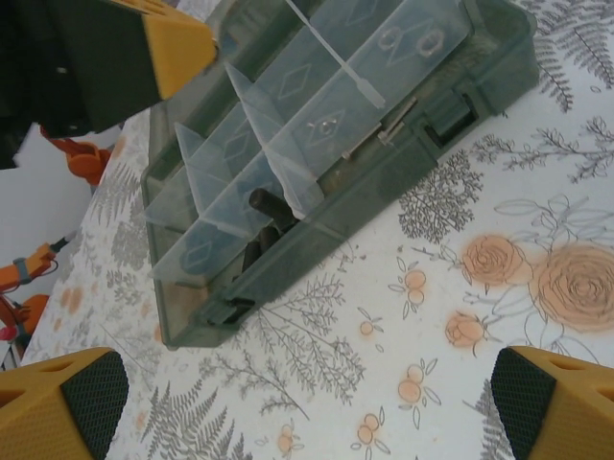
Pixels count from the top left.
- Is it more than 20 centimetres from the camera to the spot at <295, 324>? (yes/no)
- yes
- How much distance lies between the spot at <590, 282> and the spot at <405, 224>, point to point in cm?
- approximately 9.8 centimetres
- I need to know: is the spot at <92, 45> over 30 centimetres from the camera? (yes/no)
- no
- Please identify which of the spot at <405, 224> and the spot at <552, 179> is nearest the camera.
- the spot at <552, 179>
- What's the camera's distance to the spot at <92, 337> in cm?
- approximately 45.8 centimetres
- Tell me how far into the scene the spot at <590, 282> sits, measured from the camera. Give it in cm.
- approximately 16.8 centimetres
